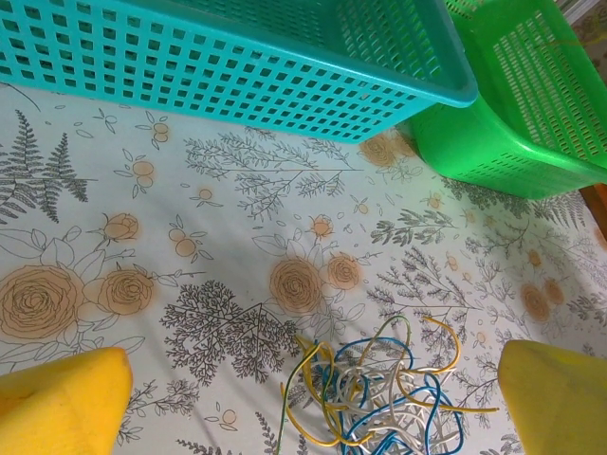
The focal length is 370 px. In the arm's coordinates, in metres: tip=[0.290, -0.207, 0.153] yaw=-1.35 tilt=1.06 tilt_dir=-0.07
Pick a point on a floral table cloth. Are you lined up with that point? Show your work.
Floral table cloth: at (188, 242)
Where the gripper would land if lowered straight down: (200, 407)
Offset right in the image ≈ -0.021 m
Offset up in the image ≈ 0.094 m
Image right, in the arm's axes = (cos(yaw), sin(yaw)) = (cos(-1.35), sin(-1.35)) = (0.219, -0.976)
Image up, in the arm's axes = (-sin(yaw), cos(yaw)) = (0.976, 0.219)
Move = offset right × image right + offset up × image up = -0.021 × (0.219, -0.976) + 0.094 × (0.976, 0.219) = (0.087, 0.041) m
Target = tip + move = (0.290, -0.207) + (0.087, 0.041) = (0.377, -0.166) m
Length of the move = √(0.087² + 0.041²) = 0.096 m
Lined up (within 0.02 m)? 0.096 ≥ 0.02, so no
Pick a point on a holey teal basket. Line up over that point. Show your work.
Holey teal basket: at (338, 70)
Where the gripper would land if lowered straight down: (200, 407)
Offset right in the image ≈ 0.031 m
Offset up in the image ≈ 0.164 m
Image right, in the arm's axes = (cos(yaw), sin(yaw)) = (cos(-1.35), sin(-1.35)) = (0.219, -0.976)
Image up, in the arm's axes = (-sin(yaw), cos(yaw)) = (0.976, 0.219)
Move = offset right × image right + offset up × image up = 0.031 × (0.219, -0.976) + 0.164 × (0.976, 0.219) = (0.167, 0.006) m
Target = tip + move = (0.290, -0.207) + (0.167, 0.006) = (0.457, -0.201) m
Length of the move = √(0.167² + 0.006²) = 0.167 m
Lined up already (within 0.02 m)? 0.167 ≥ 0.02, so no
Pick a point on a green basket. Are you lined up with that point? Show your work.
Green basket: at (529, 141)
Where the gripper would land if lowered straight down: (200, 407)
Offset right in the image ≈ 0.208 m
Offset up in the image ≈ 0.188 m
Image right, in the arm's axes = (cos(yaw), sin(yaw)) = (cos(-1.35), sin(-1.35)) = (0.219, -0.976)
Image up, in the arm's axes = (-sin(yaw), cos(yaw)) = (0.976, 0.219)
Move = offset right × image right + offset up × image up = 0.208 × (0.219, -0.976) + 0.188 × (0.976, 0.219) = (0.229, -0.162) m
Target = tip + move = (0.290, -0.207) + (0.229, -0.162) = (0.519, -0.369) m
Length of the move = √(0.229² + (-0.162)²) = 0.281 m
Lined up (within 0.02 m)? 0.281 ≥ 0.02, so no
